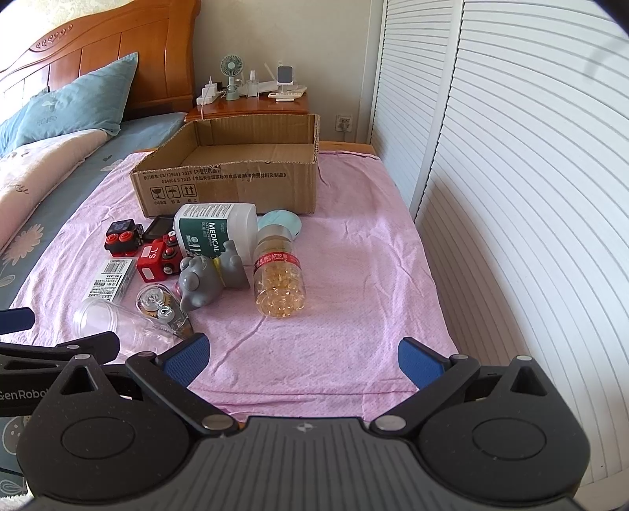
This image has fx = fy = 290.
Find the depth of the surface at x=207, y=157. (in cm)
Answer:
Roughly 49.7 cm from the viewpoint.
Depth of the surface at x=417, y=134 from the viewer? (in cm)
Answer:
The surface at x=417, y=134 sits about 80.8 cm away.
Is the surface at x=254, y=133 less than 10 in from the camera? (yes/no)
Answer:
No.
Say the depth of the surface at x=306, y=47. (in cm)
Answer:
Maybe 108.1 cm.
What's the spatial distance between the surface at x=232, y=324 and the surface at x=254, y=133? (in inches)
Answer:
Around 16.2 in.
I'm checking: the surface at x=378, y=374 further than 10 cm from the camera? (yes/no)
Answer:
Yes.
